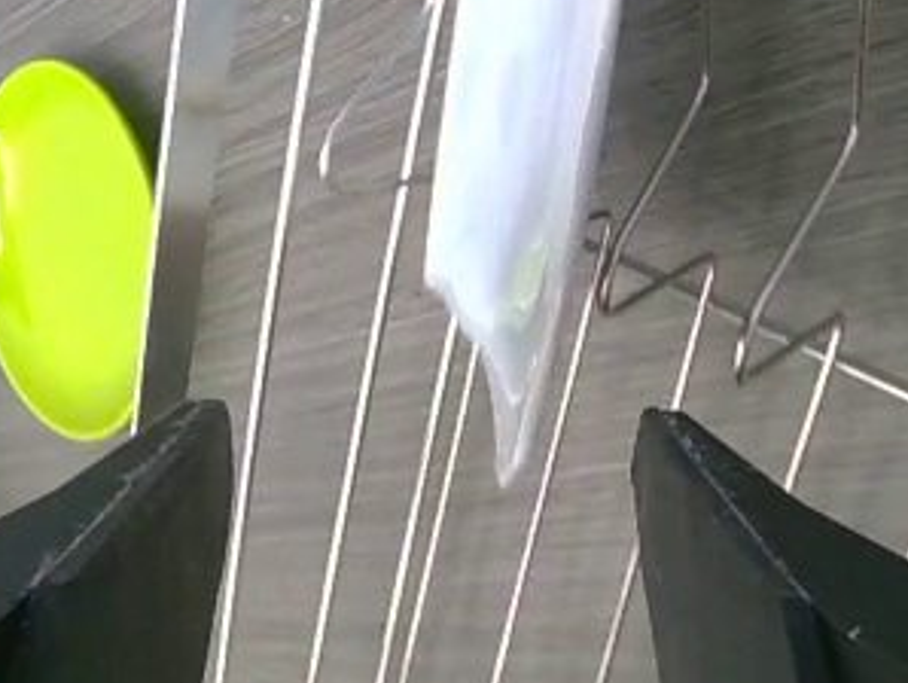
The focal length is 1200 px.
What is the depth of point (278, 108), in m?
0.40
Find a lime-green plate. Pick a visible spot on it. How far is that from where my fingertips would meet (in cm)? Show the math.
Where the fingertips would meet: at (427, 436), depth: about 14.9 cm
Lime-green plate: at (62, 184), depth: about 48.5 cm
Forward = object depth - fingertip depth = 48.5 - 14.9 = 33.6 cm
Right of the fingertips: about -15.5 cm
Down from the fingertips: about -6.1 cm
Straight-line distance = sqrt(forward^2 + right^2 + down^2) = sqrt(33.6^2 + (-15.5)^2 + (-6.1)^2) = 37.5 cm
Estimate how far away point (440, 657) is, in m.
0.38
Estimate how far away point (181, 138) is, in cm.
25.0
